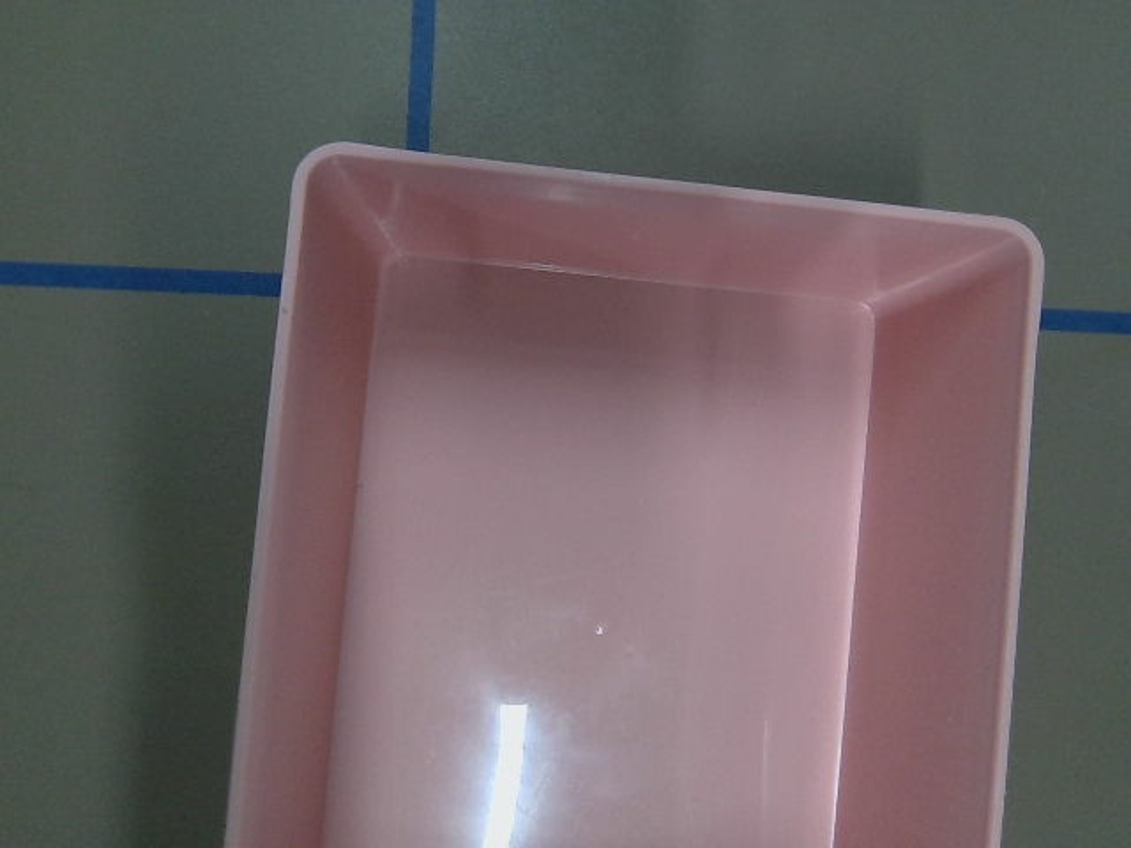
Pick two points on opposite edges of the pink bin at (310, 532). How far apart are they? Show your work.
Actual size ≈ 24.9 cm
Edges: (260, 493), (1020, 562)
Size in the image = √((1020 - 260)² + (562 - 493)²) = 763 px
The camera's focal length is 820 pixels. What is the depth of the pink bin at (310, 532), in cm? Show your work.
Depth = focal length × actual size / size in the image = 820 × 24.9 / 763 = 26.8 cm
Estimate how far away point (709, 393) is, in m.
0.361
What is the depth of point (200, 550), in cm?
34.9
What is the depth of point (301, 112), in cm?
35.6
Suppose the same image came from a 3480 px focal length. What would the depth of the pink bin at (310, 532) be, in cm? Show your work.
Depth = focal length × actual size / size in the image = 3480 × 24.9 / 763 = 113.6 cm
